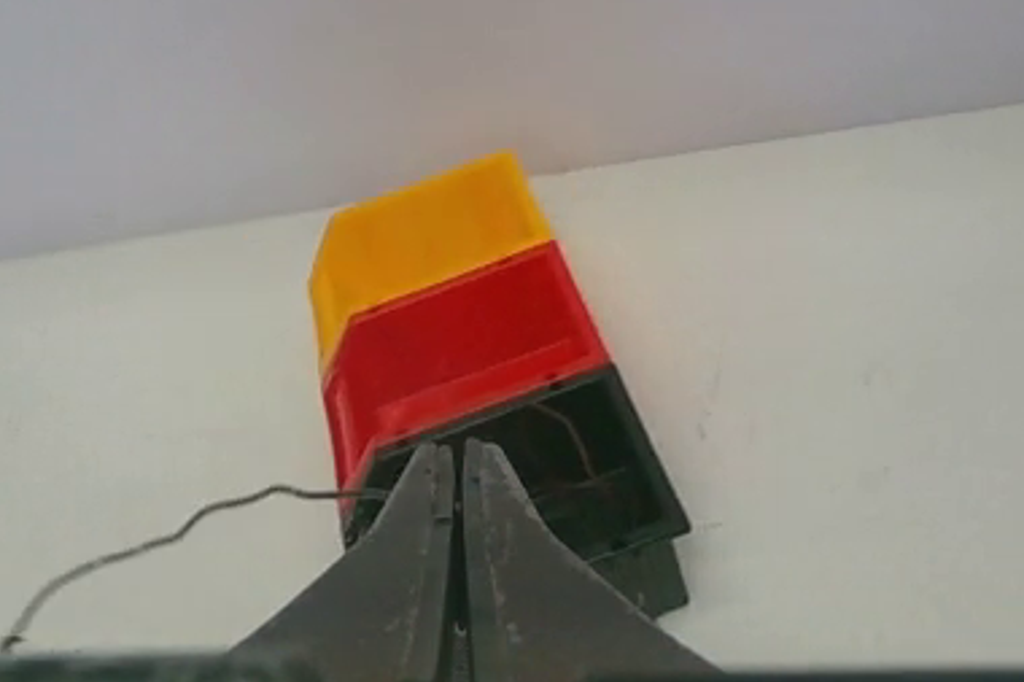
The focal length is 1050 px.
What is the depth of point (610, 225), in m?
0.781
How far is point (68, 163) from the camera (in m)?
0.924
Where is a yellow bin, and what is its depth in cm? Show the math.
Position in the image: (389, 246)
Endpoints: (310, 300), (524, 180)
Apparent span = √((524 - 310)² + (300 - 180)²) = 245 px
Actual span ≈ 18.1 cm
Depth = focal length · actual span / apparent span = 1050 · 18.1 / 245 = 77.6 cm
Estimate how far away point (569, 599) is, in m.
0.089
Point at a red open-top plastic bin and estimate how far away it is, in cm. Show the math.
Position in the image: (497, 332)
Endpoints: (326, 413), (577, 294)
Apparent span = √((577 - 326)² + (413 - 294)²) = 278 px
Actual span ≈ 17.8 cm
Depth = focal length · actual span / apparent span = 1050 · 17.8 / 278 = 67.2 cm
